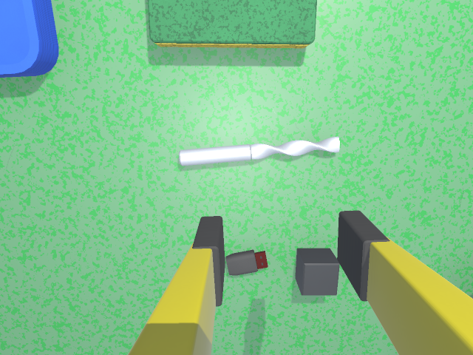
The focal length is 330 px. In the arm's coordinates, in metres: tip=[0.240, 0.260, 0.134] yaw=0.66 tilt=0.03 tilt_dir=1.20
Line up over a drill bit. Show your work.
Drill bit: pixel (253, 151)
Going straight down, the gripper lands at: (253, 164)
Error right in the image ≈ 0.001 m
Error up in the image ≈ 0.012 m
Image right, in the arm's axes = (cos(yaw), sin(yaw)) = (cos(0.66), sin(0.66)) = (0.790, 0.613)
Image up, in the arm's axes = (-sin(yaw), cos(yaw)) = (-0.613, 0.790)
Move = error right × image right + error up × image up = 0.001 × (0.790, 0.613) + 0.012 × (-0.613, 0.790) = (-0.007, 0.010) m
Goal = tip + move = (0.240, 0.260) + (-0.007, 0.010) = (0.233, 0.270) m
Distance to move = √((-0.007)² + 0.010²) = 0.012 m
Lined up before moving (within 0.02 m)? 0.012 < 0.02, so yes
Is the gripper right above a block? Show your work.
Block: pixel (316, 271)
Going straight down, the gripper lands at: (253, 164)
Error right in the image ≈ 0.044 m
Error up in the image ≈ -0.080 m
Image right, in the arm's axes = (cos(yaw), sin(yaw)) = (cos(0.66), sin(0.66)) = (0.790, 0.613)
Image up, in the arm's axes = (-sin(yaw), cos(yaw)) = (-0.613, 0.790)
Move = error right × image right + error up × image up = 0.044 × (0.790, 0.613) + (-0.080) × (-0.613, 0.790) = (0.084, -0.036) m
Goal = tip + move = (0.240, 0.260) + (0.084, -0.036) = (0.324, 0.224) m
Distance to move = √(0.084² + (-0.036)²) = 0.091 m
Lined up (within 0.02 m)? 0.091 ≥ 0.02, so no
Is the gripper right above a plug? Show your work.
Plug: pixel (246, 262)
Going straight down, the gripper lands at: (253, 164)
Error right in the image ≈ -0.009 m
Error up in the image ≈ -0.079 m
Image right, in the arm's axes = (cos(yaw), sin(yaw)) = (cos(0.66), sin(0.66)) = (0.790, 0.613)
Image up, in the arm's axes = (-sin(yaw), cos(yaw)) = (-0.613, 0.790)
Move = error right × image right + error up × image up = -0.009 × (0.790, 0.613) + (-0.079) × (-0.613, 0.790) = (0.041, -0.068) m
Goal = tip + move = (0.240, 0.260) + (0.041, -0.068) = (0.281, 0.192) m
Distance to move = √(0.041² + (-0.068)²) = 0.079 m
Lined up (within 0.02 m)? 0.079 ≥ 0.02, so no
